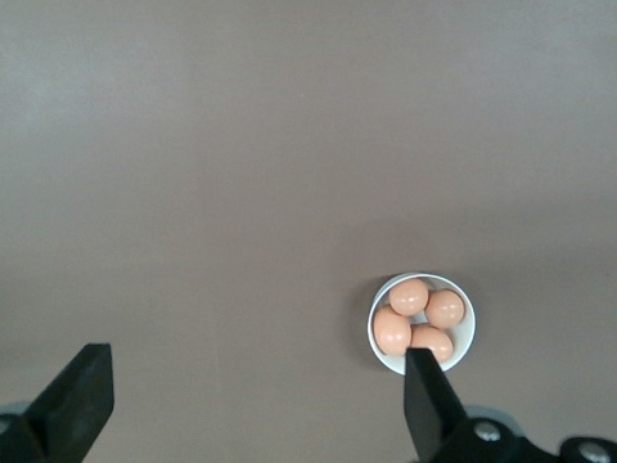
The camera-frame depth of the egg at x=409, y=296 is 54.3 centimeters.
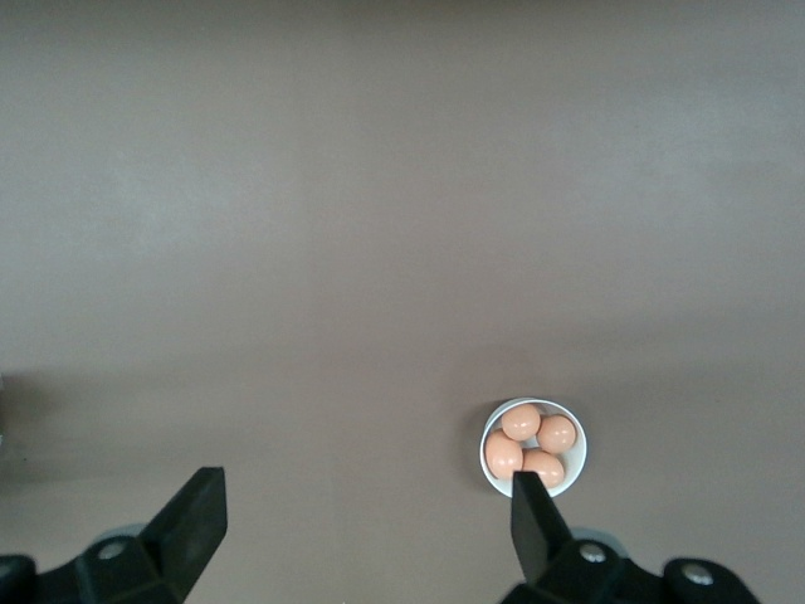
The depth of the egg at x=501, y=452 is 54.1 centimeters.
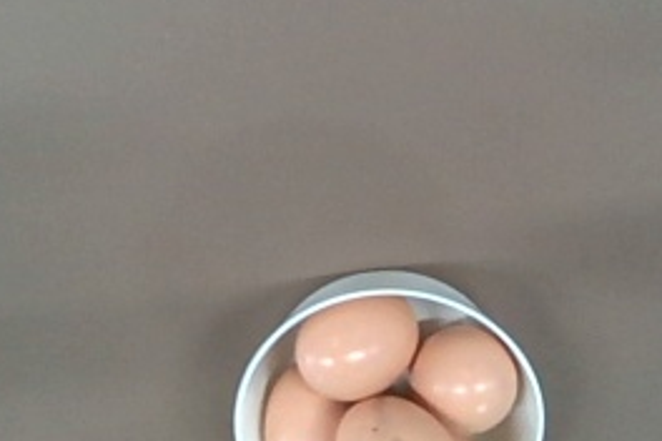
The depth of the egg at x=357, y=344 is 36.6 centimeters.
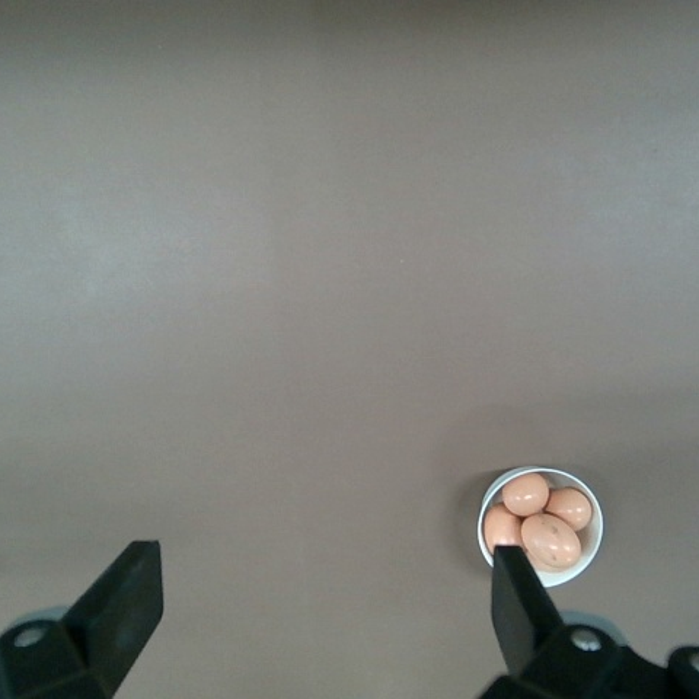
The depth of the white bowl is 55.2 centimeters.
